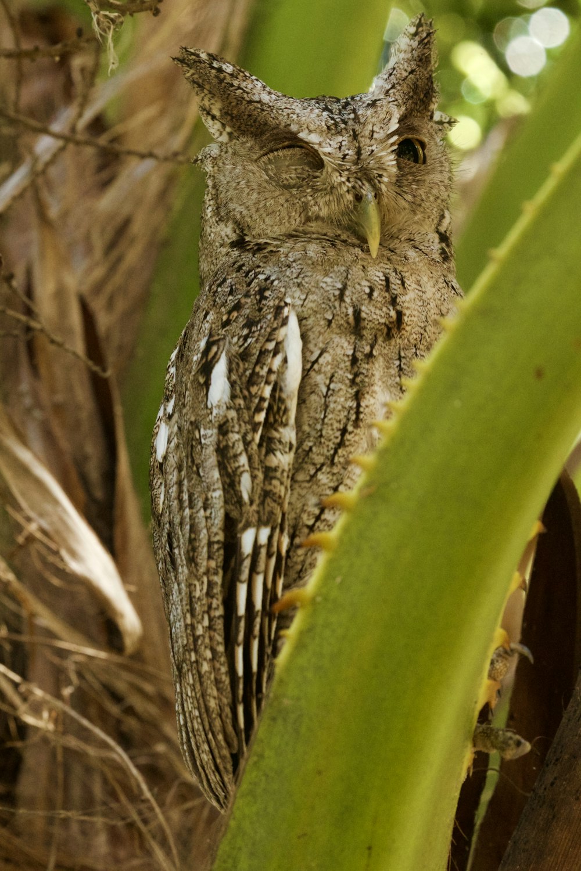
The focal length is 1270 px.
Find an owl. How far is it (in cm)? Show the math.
Pixel: (290, 362)
Opposite edges: (193, 771), (412, 21)
Apparent span = √((412 − 193)² + (771 − 21)²) = 781 px
Physical span ≈ 20.5 cm
Depth = focal length × physical span / apparent span = 1270 × 20.5 / 781 = 33.3 cm
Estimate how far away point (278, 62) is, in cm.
43.9
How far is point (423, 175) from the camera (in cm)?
35.1
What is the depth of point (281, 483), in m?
0.324
